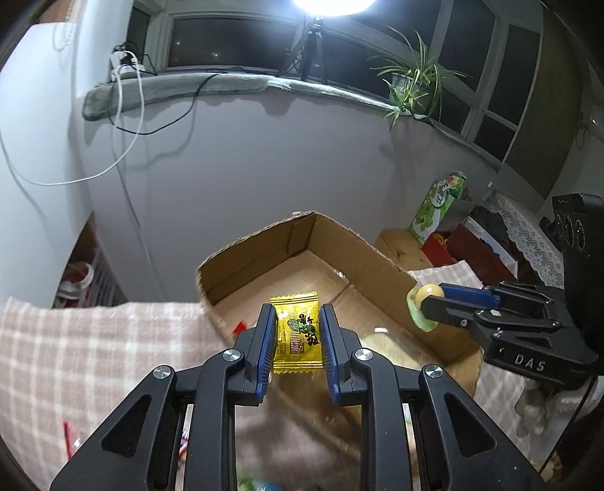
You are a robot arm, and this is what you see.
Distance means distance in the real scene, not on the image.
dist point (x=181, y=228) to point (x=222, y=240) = 129 mm
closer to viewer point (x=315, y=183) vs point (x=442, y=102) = point (x=315, y=183)
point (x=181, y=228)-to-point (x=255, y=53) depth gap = 268 mm
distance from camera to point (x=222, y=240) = 648 mm
